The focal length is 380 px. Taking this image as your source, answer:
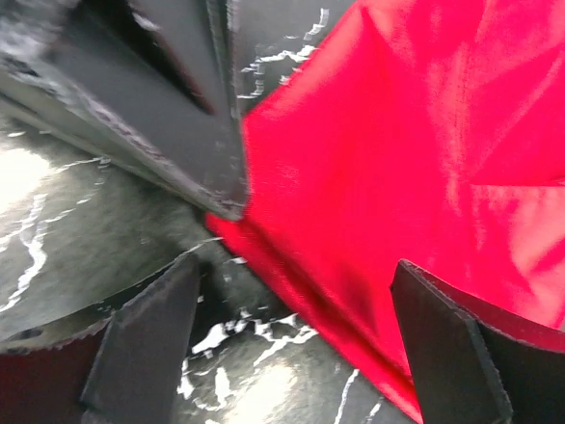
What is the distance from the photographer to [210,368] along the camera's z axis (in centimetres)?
15.5

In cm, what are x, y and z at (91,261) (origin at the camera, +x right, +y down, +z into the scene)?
(-7.1, 1.9, 14.2)

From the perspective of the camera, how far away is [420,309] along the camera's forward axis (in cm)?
11.2

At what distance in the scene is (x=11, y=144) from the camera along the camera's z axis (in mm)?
135

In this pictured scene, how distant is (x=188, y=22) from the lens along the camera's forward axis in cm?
8.1

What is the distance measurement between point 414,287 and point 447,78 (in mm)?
136

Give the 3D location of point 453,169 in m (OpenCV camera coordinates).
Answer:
(0.093, -0.023, 0.202)

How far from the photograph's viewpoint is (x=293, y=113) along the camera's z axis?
159mm

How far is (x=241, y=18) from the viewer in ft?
0.55

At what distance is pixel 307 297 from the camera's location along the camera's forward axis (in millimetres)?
164

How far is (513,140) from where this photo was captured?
219 mm

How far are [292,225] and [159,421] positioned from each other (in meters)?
0.08

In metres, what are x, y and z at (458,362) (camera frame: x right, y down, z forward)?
(0.041, 0.035, 0.086)

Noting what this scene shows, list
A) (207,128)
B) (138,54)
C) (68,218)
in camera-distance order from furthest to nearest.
1. (68,218)
2. (207,128)
3. (138,54)

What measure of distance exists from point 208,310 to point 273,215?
48mm

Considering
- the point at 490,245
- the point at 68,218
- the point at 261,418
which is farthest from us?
the point at 490,245

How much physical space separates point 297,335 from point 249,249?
0.155 feet

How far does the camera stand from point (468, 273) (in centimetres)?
20.4

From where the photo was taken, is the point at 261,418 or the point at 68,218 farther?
the point at 261,418

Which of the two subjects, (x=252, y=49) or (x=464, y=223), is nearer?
(x=252, y=49)

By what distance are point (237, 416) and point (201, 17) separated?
149 millimetres

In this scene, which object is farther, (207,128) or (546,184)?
(546,184)

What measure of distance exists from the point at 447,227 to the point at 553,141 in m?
0.11
